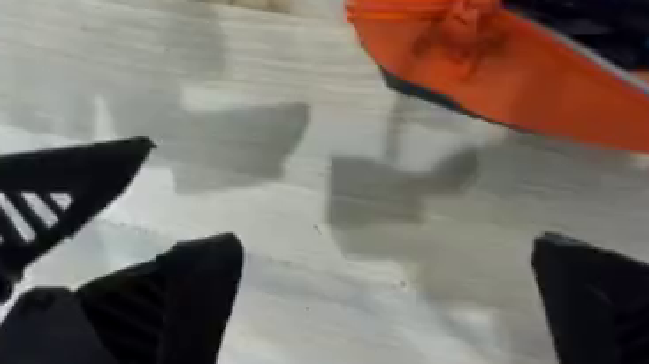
* **the point at (46, 119) camera range:** 0.408 m
* **the orange bag at (570, 64) camera range:** 0.235 m
* **the point at (45, 281) camera range:** 0.429 m
